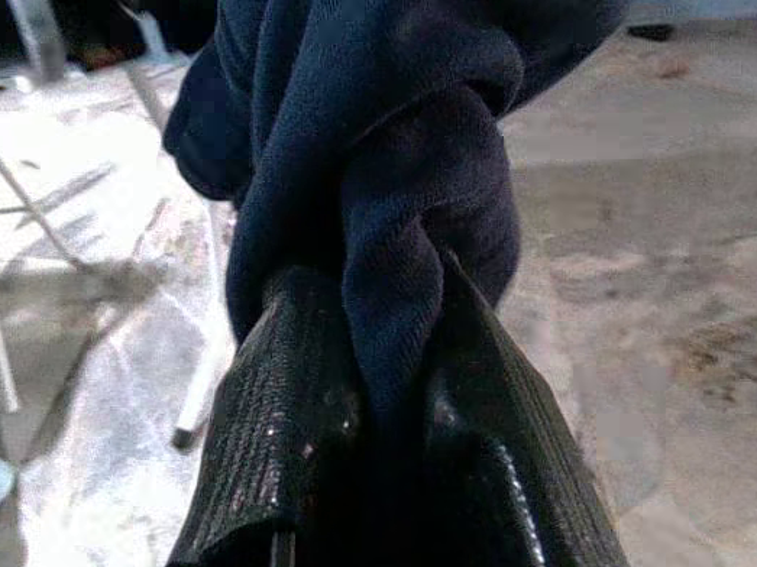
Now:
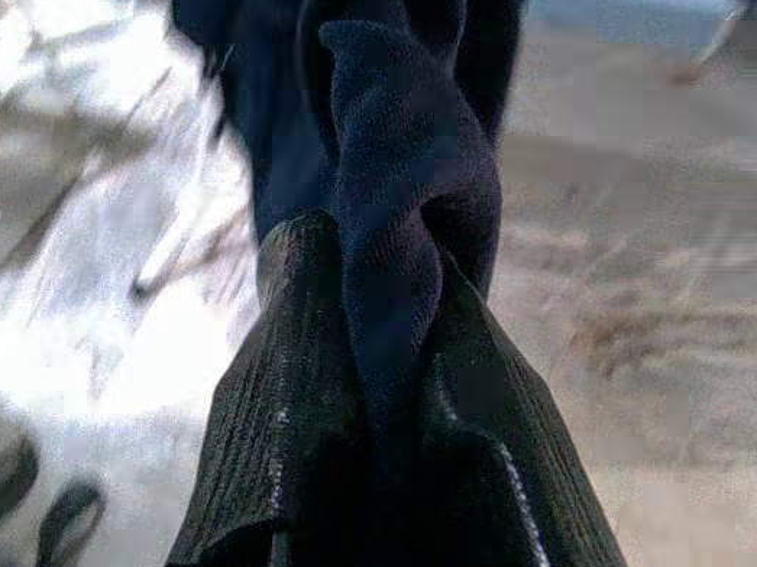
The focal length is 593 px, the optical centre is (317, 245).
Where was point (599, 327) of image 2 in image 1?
[696, 348]
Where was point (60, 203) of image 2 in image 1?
[79, 367]
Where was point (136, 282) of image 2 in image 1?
[177, 434]
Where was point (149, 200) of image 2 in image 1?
[173, 339]
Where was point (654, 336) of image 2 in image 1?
out of view
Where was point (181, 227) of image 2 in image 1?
[212, 359]
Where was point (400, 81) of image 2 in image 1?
moved
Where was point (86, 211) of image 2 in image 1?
[109, 369]
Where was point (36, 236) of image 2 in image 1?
[61, 409]
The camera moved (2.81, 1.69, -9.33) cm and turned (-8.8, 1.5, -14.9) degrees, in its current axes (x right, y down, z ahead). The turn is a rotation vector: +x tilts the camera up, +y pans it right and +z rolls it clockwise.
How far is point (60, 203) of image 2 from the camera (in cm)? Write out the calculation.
In image 1: (79, 367)
Lens distortion: small
With the camera's turn undone = (79, 367) rotated by (8.8, -1.5, 14.9) degrees = (52, 209)
Shift in x = 52 - 60 = -8 px, too small to triangulate
Depth ≈ 118.9 cm
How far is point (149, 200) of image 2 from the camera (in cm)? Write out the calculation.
In image 1: (173, 339)
Lens distortion: small
With the camera's turn undone = (173, 339) rotated by (8.8, -1.5, 14.9) degrees = (150, 206)
Shift in y = 206 - 200 = 6 px, too small to triangulate
Depth ≈ 121.6 cm
